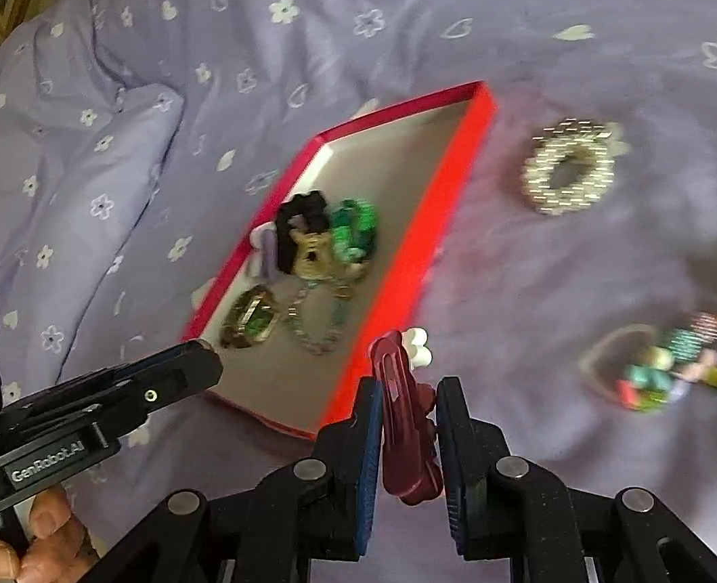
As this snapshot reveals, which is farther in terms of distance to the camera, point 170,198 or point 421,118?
point 170,198

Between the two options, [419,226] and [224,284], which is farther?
[224,284]

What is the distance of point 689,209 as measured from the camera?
15.9 cm

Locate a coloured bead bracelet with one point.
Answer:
(690, 369)

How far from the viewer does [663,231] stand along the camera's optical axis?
0.16m

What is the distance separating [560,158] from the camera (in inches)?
9.02

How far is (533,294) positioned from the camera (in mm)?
192

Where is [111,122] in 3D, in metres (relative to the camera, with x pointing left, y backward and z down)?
(0.530, -0.713, -0.344)

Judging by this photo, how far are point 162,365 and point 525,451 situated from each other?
0.518 ft

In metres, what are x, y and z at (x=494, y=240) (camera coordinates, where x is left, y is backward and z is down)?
(-0.078, -0.229, -0.029)

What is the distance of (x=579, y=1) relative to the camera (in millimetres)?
297

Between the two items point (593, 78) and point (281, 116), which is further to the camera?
point (281, 116)

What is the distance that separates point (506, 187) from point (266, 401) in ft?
0.69

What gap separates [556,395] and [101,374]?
0.749 ft

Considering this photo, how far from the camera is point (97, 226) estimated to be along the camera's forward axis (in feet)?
2.05

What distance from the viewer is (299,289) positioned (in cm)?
31.7

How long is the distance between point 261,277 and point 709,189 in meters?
0.34

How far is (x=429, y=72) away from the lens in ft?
1.27
